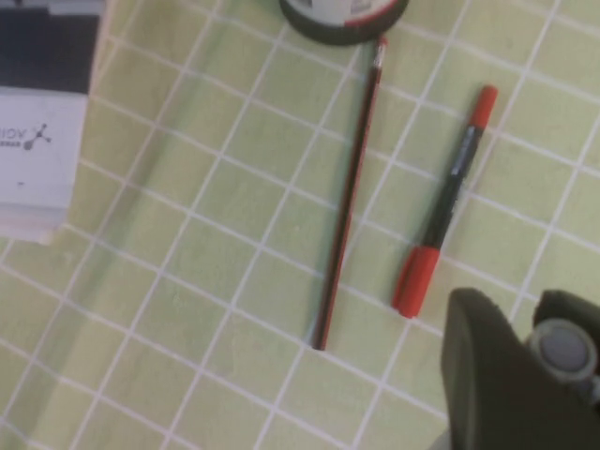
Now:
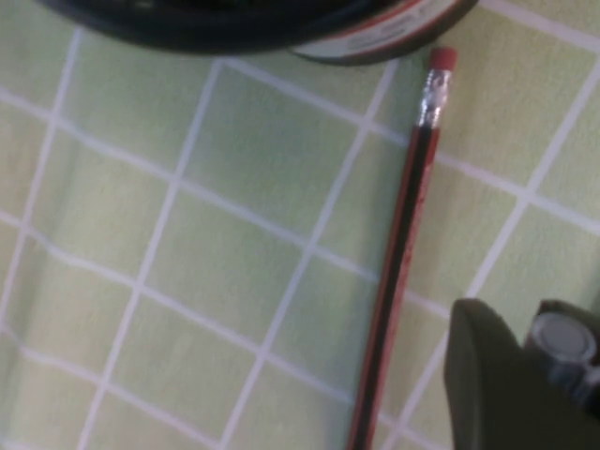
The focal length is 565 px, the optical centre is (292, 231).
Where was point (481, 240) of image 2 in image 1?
[401, 122]
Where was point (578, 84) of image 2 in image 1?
[439, 55]
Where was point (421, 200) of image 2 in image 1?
[373, 101]
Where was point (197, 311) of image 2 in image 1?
[252, 166]
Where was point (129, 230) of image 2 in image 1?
[217, 123]
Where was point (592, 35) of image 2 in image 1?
[443, 36]
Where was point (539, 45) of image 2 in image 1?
[422, 40]
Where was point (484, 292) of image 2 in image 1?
[403, 146]
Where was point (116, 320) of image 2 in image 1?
[202, 174]
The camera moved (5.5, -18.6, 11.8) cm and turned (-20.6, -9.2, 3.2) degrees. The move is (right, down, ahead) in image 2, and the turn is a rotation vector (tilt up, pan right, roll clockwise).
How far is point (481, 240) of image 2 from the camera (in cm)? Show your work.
Same point in image 1: (401, 122)
Lens distortion: small
Corrected for the turn = (401, 122) rotated by (20.6, 9.2, -3.2) degrees = (512, -139)
Shift in y = -139 - 240 = -379 px
Pixels from centre = -139 - 231 = -370 px
Depth = (focal length * move down - pixels from centre * move ahead) / shift = (565 * (-18.6) - (-370) * 11.8) / (-379) = (-10509 - (-4366)) / (-379) = -6143 / (-379) = 16.2 cm
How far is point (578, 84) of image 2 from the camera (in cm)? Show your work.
Same point in image 1: (439, 55)
Lens distortion: small
Corrected for the turn = (439, 55) rotated by (20.6, 9.2, -3.2) degrees = (568, -246)
Shift in y = -246 - 84 = -330 px
Pixels from centre = -246 - 231 = -477 px
Depth = (focal length * move down - pixels from centre * move ahead) / shift = (565 * (-18.6) - (-477) * 11.8) / (-330) = (-10509 - (-5628.6)) / (-330) = -4880.4 / (-330) = 14.8 cm
